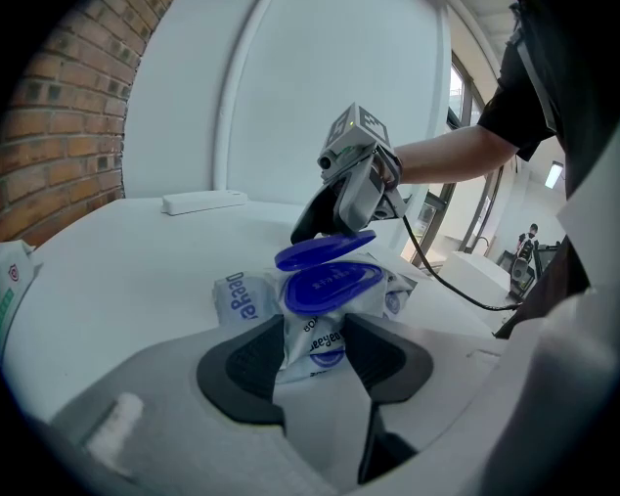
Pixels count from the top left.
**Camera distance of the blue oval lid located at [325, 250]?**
Around 11.5 centimetres.

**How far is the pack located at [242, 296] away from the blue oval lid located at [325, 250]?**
Best guess: 7.6 centimetres.

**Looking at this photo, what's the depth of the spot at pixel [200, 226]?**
It's 24.3 centimetres away.

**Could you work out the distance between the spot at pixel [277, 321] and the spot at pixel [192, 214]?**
Around 33.6 centimetres.

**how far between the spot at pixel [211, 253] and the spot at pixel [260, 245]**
roughly 7.7 centimetres

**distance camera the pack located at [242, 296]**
Maybe 10.9 centimetres.

